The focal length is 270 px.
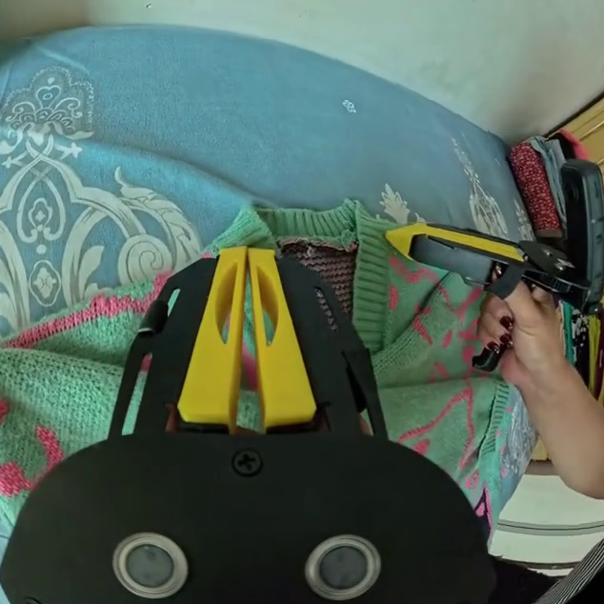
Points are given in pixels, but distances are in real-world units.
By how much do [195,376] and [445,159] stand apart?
638 mm

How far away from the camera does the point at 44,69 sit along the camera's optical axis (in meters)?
0.120

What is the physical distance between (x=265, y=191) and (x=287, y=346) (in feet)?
0.670

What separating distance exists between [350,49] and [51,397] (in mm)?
658

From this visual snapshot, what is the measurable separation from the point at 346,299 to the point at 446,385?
16.5cm

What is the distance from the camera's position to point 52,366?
11.7 centimetres

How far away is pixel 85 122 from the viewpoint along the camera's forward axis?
15.4 centimetres

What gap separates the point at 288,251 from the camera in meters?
0.224

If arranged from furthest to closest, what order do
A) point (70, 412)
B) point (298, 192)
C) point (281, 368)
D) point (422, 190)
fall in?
point (422, 190)
point (298, 192)
point (70, 412)
point (281, 368)

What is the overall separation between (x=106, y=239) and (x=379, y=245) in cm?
26.3

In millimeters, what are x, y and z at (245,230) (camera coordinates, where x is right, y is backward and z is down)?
(-44, -201, -56)

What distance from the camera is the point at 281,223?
0.764 feet

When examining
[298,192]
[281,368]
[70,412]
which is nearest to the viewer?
[281,368]

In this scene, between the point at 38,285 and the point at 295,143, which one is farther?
the point at 295,143

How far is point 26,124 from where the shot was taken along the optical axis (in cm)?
11.9

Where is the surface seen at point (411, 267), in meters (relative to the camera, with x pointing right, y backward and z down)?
(0.128, -0.301, -0.037)

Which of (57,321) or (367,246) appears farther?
(367,246)

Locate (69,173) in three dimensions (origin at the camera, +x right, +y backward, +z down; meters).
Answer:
(-0.193, -0.148, -0.103)

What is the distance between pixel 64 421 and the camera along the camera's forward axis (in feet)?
0.382

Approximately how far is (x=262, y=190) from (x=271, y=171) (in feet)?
0.091

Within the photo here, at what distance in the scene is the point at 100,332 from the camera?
14.2 cm

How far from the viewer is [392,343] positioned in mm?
266

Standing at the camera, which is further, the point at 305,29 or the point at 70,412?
the point at 305,29
